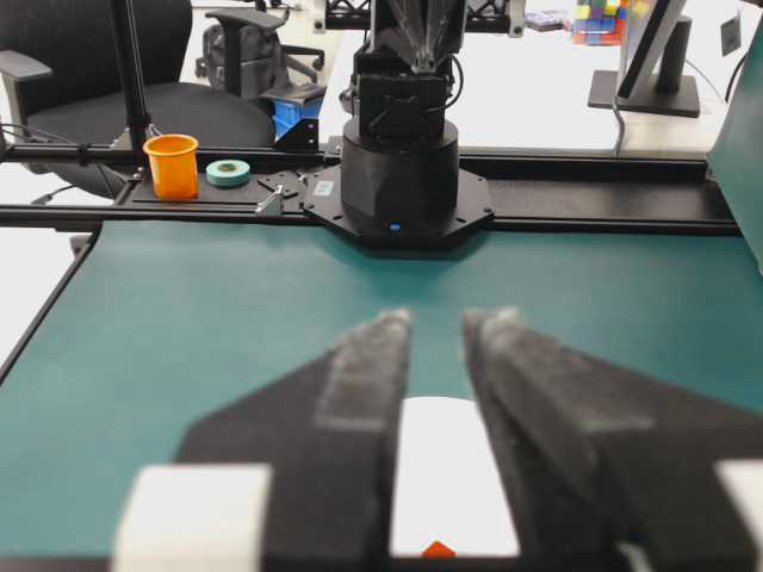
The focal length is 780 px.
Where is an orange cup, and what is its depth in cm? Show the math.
Position in the image: (172, 166)
Endpoints: (170, 133), (172, 200)
Apparent span = √((172 - 170)² + (200 - 133)²) = 67 px
Actual span ≈ 7.4 cm
Distance = focal length × actual span / apparent span = 780 × 7.4 / 67 = 86.1 cm
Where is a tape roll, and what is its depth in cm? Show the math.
Position in the image: (227, 173)
Endpoints: (205, 174), (249, 174)
Apparent span = 249 - 205 = 44 px
Actual span ≈ 4.7 cm
Distance = focal length × actual span / apparent span = 780 × 4.7 / 44 = 83.3 cm
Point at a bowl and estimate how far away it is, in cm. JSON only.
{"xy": [452, 476], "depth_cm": 49.3}
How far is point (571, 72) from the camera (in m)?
1.277
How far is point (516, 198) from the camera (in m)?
0.845
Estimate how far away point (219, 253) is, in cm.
75.0
